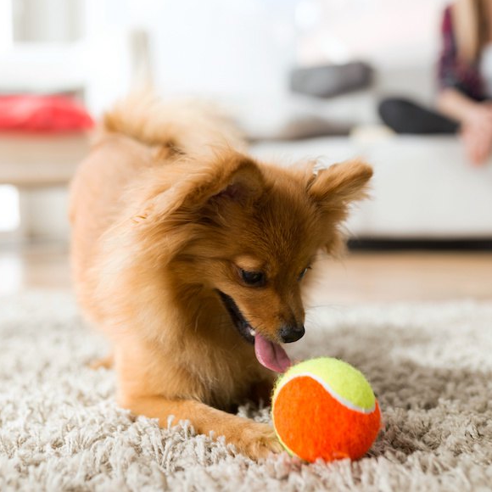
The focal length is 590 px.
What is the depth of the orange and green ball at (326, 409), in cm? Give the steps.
Endpoints: (271, 413), (381, 413)
True span ≈ 18.6 cm
Span in pixels = 381 − 271 = 110 px
Distance from the camera = focal length × true span ÷ span in pixels = 590 × 18.6 ÷ 110 = 99.8 cm
